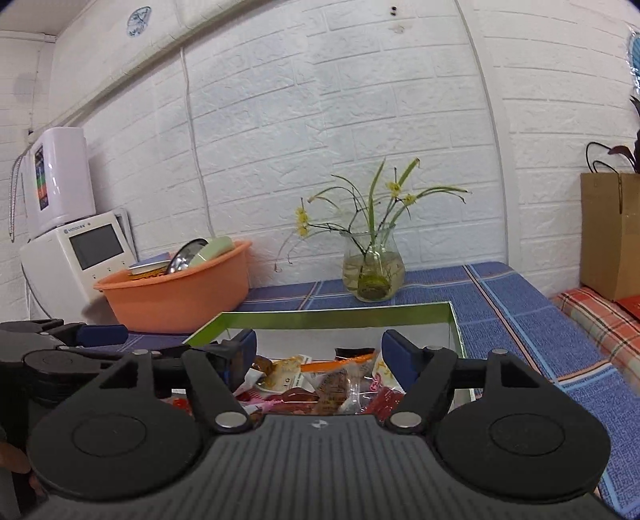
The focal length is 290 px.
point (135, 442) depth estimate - 0.041 m
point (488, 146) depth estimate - 0.504 m
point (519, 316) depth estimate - 0.335 m
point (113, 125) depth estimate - 0.675 m
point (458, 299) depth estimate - 0.440 m
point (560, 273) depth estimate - 0.526 m
